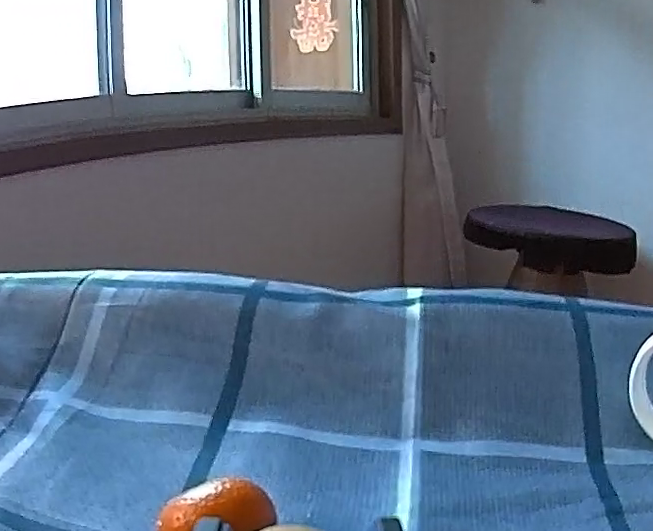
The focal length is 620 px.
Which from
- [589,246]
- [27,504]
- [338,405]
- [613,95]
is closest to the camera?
[27,504]

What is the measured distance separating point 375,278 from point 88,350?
6.865 ft

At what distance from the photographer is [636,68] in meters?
2.078

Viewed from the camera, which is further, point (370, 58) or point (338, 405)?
point (370, 58)

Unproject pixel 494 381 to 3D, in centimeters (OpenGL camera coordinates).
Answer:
(9.6, -6.3, -33.4)

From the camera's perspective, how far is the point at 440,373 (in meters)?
0.340

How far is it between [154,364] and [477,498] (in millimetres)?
208

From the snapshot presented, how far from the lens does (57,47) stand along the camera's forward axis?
137.2cm

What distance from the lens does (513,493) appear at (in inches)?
10.67

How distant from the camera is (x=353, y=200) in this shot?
225.8 centimetres

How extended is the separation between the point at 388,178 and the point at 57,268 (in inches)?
55.61

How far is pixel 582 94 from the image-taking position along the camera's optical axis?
2242 millimetres

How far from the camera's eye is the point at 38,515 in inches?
9.62

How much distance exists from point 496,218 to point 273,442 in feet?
6.195

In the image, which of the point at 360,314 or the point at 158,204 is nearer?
the point at 360,314

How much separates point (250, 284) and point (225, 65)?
159.8 centimetres

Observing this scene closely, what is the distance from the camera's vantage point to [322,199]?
211.8 centimetres

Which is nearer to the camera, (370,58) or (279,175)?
(279,175)

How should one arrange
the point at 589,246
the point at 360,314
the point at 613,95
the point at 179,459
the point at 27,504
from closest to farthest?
1. the point at 27,504
2. the point at 179,459
3. the point at 360,314
4. the point at 589,246
5. the point at 613,95

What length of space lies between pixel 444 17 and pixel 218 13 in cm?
107.4

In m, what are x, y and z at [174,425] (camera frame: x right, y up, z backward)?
(-0.084, -0.087, -0.323)

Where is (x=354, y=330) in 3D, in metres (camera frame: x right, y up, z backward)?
(0.017, -0.039, -0.366)

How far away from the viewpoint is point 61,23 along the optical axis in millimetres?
1367
